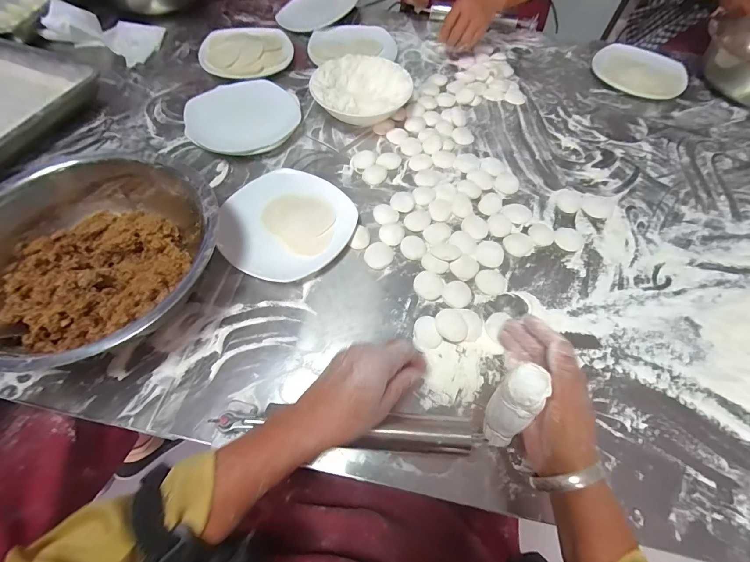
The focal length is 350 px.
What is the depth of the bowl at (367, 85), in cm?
61.5
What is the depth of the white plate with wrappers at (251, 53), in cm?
68.8
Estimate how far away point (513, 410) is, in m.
0.292
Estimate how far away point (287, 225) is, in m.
0.467
